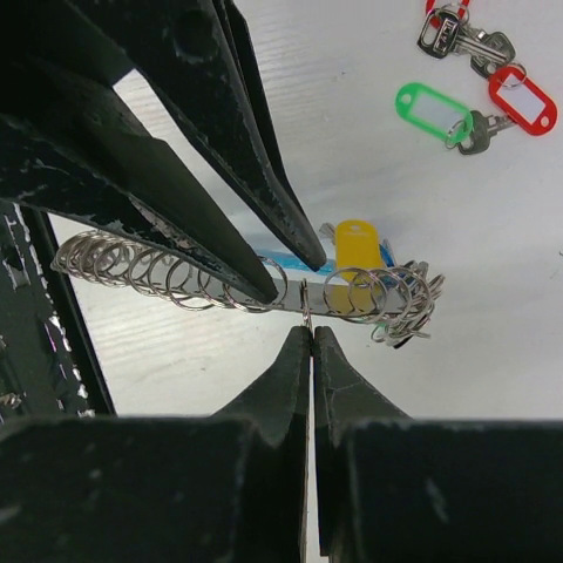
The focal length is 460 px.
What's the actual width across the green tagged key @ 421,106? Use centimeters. 2cm
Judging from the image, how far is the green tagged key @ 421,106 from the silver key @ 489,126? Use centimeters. 4cm
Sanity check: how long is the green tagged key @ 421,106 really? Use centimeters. 5cm
